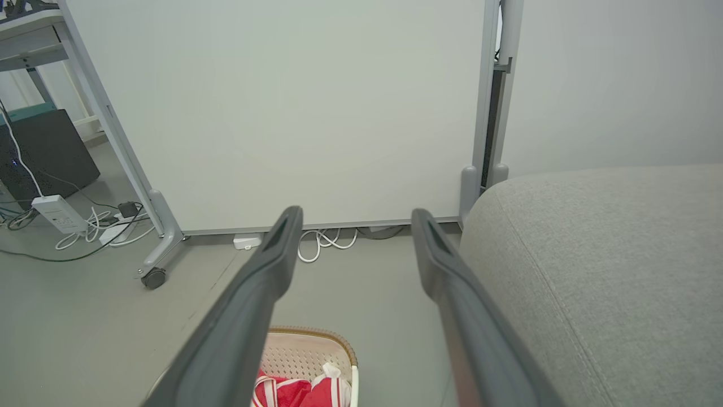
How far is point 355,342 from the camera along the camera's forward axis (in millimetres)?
606

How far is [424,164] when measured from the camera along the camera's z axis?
0.745 metres

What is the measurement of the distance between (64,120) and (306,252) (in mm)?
1904

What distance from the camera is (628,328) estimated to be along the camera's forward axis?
8.18 inches

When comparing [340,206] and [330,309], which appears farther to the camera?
[340,206]

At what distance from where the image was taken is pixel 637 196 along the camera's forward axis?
0.333m

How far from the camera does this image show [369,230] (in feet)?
3.065

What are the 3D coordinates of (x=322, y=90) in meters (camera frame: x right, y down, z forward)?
(-0.089, -0.272, 0.667)

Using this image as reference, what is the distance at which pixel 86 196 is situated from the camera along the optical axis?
61.51 inches

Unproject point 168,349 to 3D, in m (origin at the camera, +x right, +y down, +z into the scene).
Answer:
(-0.449, 0.346, 0.636)

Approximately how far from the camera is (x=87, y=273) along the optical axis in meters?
0.919

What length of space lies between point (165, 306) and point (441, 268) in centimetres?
92.0

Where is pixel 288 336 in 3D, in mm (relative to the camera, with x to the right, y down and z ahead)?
(-121, 229, 474)

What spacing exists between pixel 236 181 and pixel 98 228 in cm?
83.0

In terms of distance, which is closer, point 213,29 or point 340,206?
point 213,29

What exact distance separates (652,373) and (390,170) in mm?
630

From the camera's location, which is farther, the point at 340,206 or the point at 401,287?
the point at 340,206

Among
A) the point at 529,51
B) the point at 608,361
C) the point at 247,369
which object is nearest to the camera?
the point at 247,369

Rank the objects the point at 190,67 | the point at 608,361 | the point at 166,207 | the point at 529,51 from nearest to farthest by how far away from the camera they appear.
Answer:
the point at 608,361, the point at 529,51, the point at 190,67, the point at 166,207

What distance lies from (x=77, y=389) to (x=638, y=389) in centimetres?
95.0

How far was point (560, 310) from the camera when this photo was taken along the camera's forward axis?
249 millimetres

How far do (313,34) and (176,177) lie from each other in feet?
1.923

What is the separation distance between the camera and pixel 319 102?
0.682m
